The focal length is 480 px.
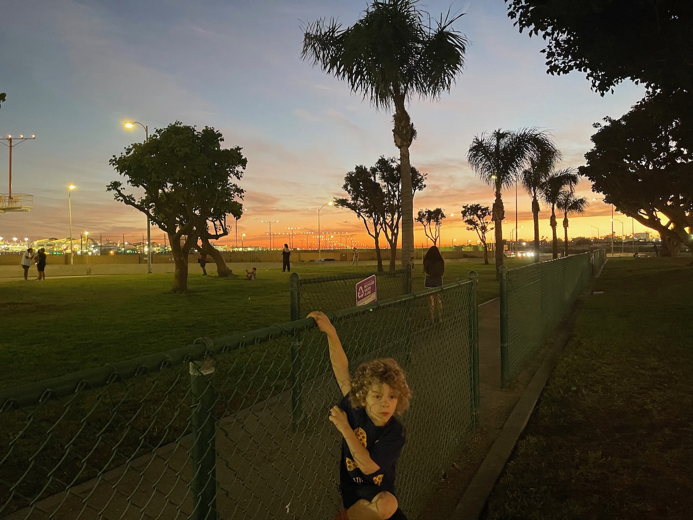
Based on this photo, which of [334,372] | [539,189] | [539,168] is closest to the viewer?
[334,372]

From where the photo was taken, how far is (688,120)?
13.1 metres

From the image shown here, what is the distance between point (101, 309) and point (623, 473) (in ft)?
44.8

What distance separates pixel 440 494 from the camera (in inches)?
141

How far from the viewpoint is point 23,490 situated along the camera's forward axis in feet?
11.8

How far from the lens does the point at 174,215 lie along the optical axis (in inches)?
730

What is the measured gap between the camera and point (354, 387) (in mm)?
2074

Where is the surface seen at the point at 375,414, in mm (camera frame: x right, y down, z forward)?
(123, 651, 2016)

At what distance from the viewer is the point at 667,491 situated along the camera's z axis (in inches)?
140

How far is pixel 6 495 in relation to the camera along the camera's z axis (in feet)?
11.6

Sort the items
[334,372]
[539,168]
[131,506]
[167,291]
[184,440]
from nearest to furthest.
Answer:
[334,372], [131,506], [184,440], [167,291], [539,168]

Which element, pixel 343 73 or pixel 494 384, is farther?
pixel 343 73

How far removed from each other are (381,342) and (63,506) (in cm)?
246

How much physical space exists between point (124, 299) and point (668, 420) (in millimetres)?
16200

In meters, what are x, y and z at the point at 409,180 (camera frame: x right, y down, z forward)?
(1.66, -2.12, 12.73)

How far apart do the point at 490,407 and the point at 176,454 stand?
3317 mm

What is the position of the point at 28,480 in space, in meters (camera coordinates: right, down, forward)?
(-2.49, 1.72, 3.75)

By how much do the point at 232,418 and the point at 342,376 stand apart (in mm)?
2522

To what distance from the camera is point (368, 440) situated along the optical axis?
202 cm

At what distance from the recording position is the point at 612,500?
136 inches

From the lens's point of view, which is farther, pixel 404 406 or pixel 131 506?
pixel 131 506

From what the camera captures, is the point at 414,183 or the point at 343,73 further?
the point at 414,183

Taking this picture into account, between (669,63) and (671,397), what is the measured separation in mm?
8528
